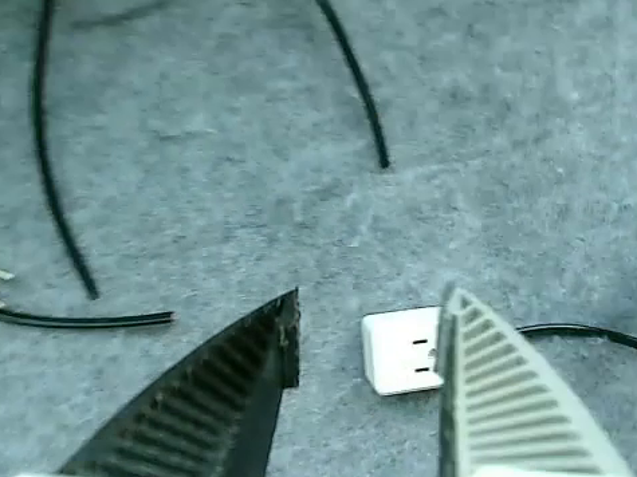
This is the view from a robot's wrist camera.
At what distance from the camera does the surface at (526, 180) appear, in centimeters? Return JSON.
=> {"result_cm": 25.8}
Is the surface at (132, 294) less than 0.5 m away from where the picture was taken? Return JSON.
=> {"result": true}
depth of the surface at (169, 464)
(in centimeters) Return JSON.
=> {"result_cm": 8.5}
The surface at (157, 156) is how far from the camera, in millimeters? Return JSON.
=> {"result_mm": 252}
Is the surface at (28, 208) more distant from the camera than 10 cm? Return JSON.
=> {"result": true}
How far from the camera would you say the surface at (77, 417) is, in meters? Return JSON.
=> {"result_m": 0.267}
